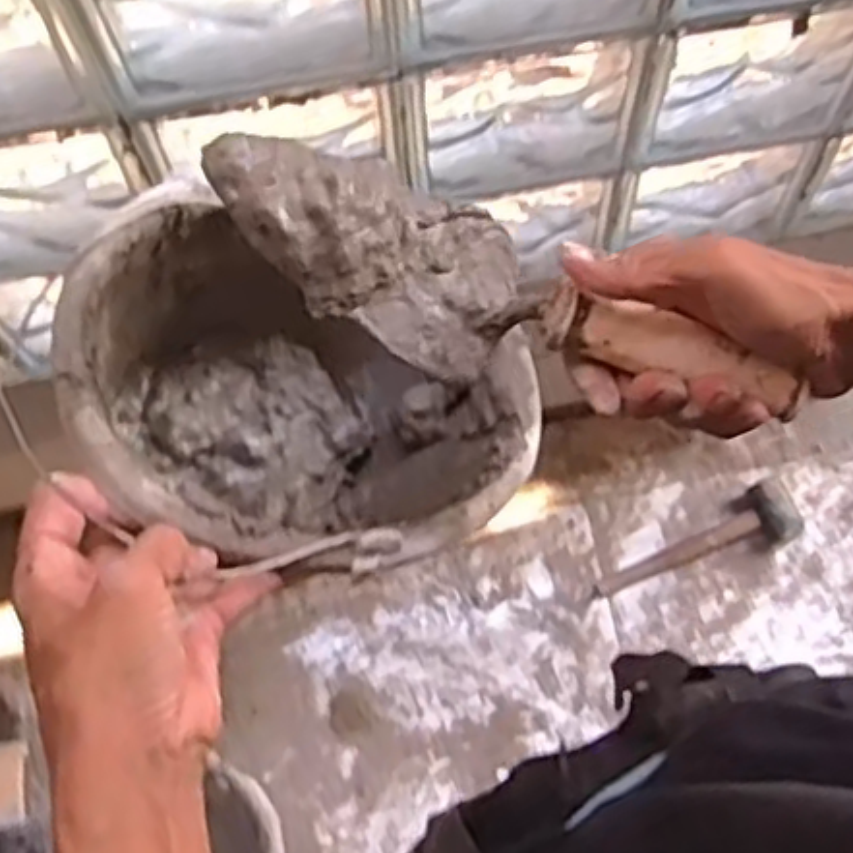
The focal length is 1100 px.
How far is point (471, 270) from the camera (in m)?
0.442
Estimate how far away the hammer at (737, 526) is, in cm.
142.6
